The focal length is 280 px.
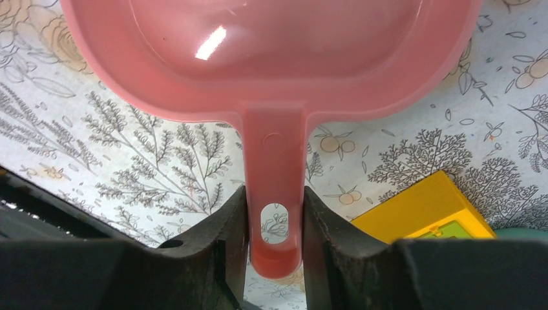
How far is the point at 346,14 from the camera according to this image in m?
0.116

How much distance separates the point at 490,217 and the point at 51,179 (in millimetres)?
309

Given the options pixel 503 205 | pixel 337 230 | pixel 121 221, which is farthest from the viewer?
pixel 121 221

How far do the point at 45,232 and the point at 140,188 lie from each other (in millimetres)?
106

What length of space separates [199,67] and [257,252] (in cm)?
9.0

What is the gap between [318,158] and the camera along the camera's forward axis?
0.171 m

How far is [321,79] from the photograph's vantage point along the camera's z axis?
0.129 meters

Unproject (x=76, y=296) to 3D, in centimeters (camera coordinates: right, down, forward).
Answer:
(-2.2, 1.5, 3.0)

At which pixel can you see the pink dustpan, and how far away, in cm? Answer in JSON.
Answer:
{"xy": [271, 52], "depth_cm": 12.5}

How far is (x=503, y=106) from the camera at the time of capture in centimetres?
14.6

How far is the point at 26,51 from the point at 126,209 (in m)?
0.114

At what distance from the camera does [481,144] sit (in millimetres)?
161

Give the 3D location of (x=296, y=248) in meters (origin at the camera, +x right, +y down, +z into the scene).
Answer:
(0.009, 0.043, 0.133)

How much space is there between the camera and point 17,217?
212 millimetres

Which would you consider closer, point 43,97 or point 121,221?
point 43,97

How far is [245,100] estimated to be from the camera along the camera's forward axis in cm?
11.2

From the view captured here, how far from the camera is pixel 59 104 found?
6.06 inches

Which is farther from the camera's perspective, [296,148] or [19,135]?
[19,135]
